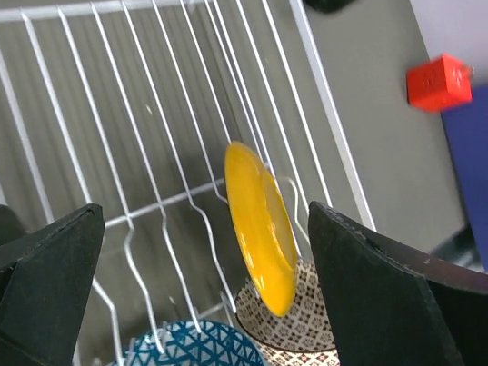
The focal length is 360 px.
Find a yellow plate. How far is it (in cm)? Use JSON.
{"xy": [261, 220], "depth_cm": 25.8}
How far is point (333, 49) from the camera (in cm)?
49.1
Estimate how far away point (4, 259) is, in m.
0.09
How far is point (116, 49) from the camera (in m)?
0.35
